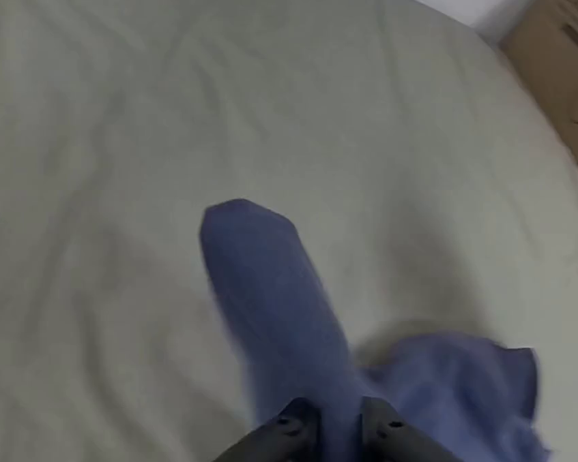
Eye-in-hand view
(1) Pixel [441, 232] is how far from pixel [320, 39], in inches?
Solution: They're about 14.8 in apart.
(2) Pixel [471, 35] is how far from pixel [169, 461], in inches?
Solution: They're about 48.3 in apart.
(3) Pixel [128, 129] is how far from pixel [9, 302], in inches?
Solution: They're about 7.7 in apart.
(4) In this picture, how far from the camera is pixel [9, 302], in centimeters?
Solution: I'd estimate 23.6 cm.
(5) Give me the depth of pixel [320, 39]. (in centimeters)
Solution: Looks like 58.2 cm.
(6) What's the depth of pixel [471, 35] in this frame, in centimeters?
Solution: 97.7 cm.
